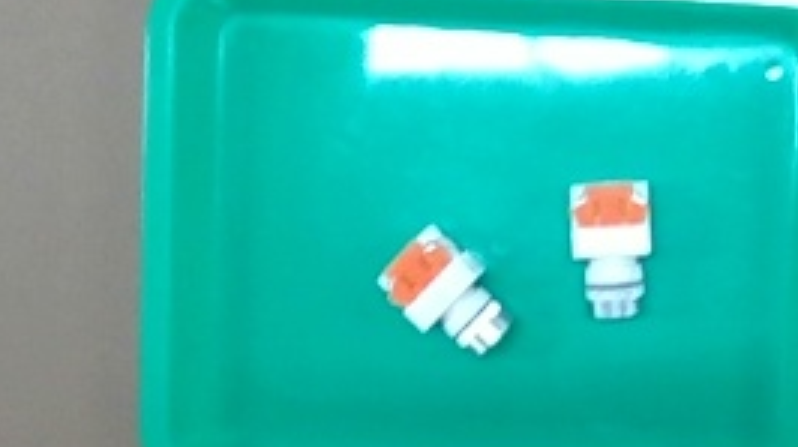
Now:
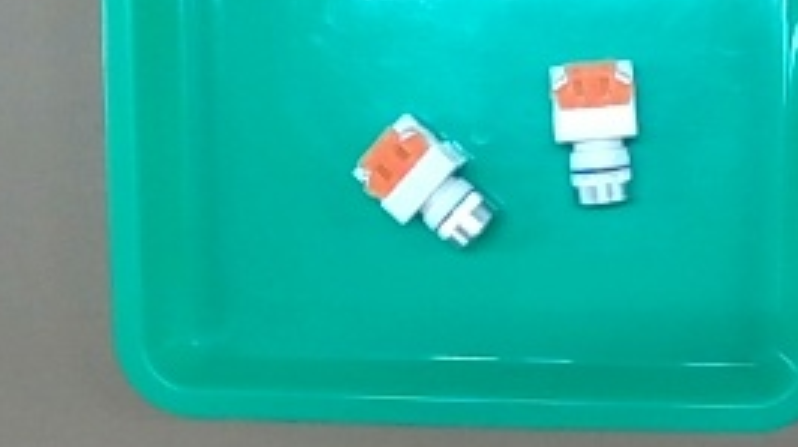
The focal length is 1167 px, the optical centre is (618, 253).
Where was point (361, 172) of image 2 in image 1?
[385, 281]
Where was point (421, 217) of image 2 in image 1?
[441, 325]
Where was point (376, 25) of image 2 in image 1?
[404, 139]
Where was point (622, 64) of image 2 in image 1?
[638, 185]
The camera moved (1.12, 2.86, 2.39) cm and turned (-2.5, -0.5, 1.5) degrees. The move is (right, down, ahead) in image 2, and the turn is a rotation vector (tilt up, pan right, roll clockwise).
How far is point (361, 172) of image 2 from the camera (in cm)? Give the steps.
Same point in image 1: (385, 281)
Lens distortion: small
Without the rotation = (385, 281) rotated by (2.5, 0.5, -1.5) degrees = (396, 236)
Disparity in y = 236 - 172 = 64 px
Pixels from centre = 236 - 253 = -17 px
Depth = (focal length · move down - pixels from centre · move ahead) / disparity = (1167 · 2.86 - (-17) · 2.39) / 64 = (3337.62 - (-40.63)) / 64 = 3378.25 / 64 = 52.8 cm
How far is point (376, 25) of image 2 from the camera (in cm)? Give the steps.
Same point in image 1: (404, 139)
Lens distortion: small
Without the rotation = (404, 139) rotated by (2.5, 0.5, -1.5) degrees = (410, 93)
Disparity in y = 93 - 25 = 68 px
Pixels from centre = 93 - 253 = -160 px
Depth = (focal length · move down - pixels from centre · move ahead) / disparity = (1167 · 2.86 - (-160) · 2.39) / 68 = (3337.62 - (-382.4)) / 68 = 3720.02 / 68 = 54.7 cm
